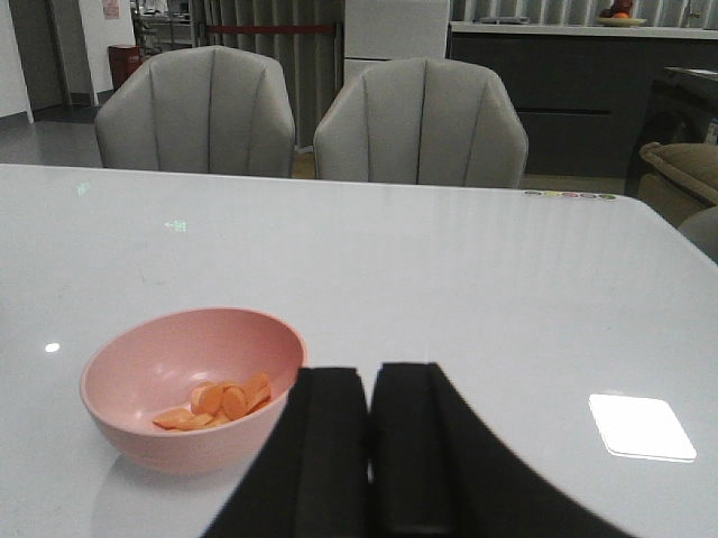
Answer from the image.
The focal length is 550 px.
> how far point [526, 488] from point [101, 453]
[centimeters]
Estimated: 34.8 cm.
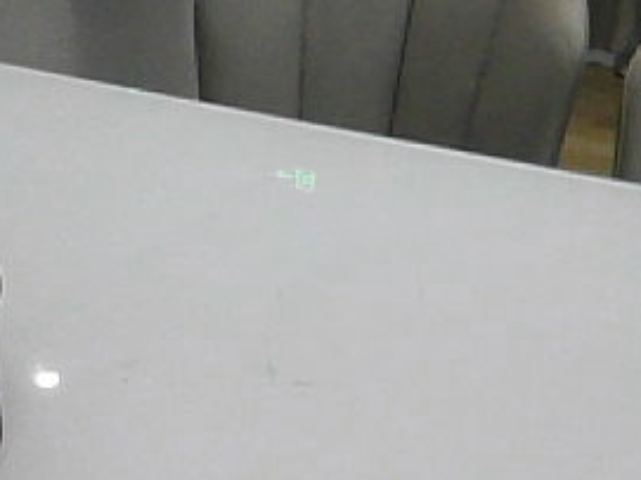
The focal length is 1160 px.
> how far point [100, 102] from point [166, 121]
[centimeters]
Estimated: 7.2 cm.
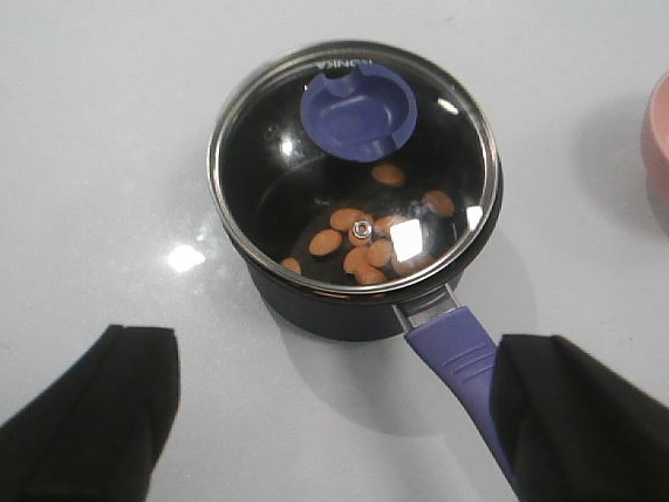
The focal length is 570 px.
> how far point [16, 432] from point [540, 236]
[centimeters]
Estimated: 39.0 cm.
